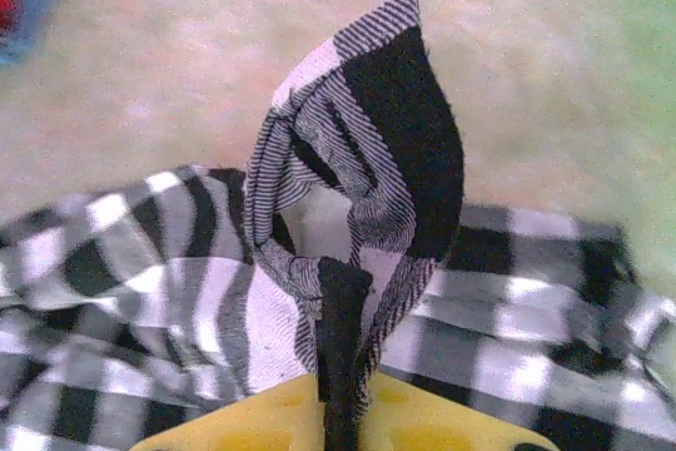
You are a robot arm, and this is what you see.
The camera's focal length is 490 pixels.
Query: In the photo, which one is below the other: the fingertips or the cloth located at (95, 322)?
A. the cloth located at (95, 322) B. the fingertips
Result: B. the fingertips
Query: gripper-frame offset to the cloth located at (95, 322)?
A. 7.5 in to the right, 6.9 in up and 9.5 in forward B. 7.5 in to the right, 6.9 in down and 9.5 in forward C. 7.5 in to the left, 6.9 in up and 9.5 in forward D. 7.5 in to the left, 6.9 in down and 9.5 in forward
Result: D. 7.5 in to the left, 6.9 in down and 9.5 in forward
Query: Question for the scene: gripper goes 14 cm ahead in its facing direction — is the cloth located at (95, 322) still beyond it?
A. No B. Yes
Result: B. Yes
